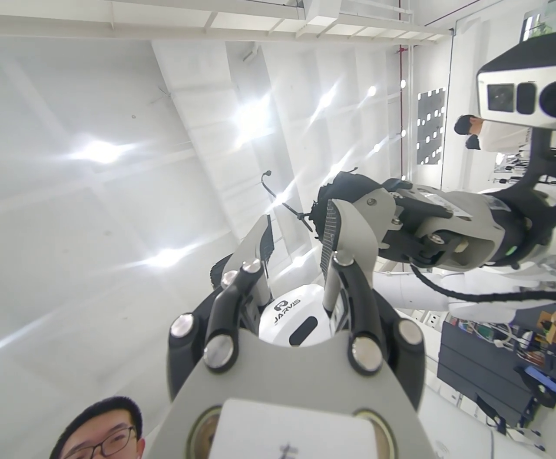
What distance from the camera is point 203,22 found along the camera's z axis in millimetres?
1855

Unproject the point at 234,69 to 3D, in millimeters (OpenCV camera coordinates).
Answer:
(-845, -2040, 2719)

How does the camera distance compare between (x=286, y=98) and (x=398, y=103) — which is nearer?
(x=286, y=98)

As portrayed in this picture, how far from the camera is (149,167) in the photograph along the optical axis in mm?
2219

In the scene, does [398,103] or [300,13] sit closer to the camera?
[300,13]

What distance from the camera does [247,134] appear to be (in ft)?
8.978

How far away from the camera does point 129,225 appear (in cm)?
217.6

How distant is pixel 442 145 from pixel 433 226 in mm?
7217

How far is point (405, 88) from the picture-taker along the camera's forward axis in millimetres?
5337

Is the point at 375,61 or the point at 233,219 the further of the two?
the point at 375,61

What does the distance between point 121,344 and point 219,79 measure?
3.474 metres

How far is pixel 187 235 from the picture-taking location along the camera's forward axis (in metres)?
2.613

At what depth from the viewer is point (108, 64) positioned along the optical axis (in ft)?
6.354

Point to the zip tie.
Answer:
[273, 191]

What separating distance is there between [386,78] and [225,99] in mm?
4494

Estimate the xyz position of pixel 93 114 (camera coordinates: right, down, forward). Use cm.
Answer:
(-197.3, -98.0, 189.1)

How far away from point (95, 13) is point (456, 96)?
6799 mm

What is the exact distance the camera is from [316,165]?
3.965 meters
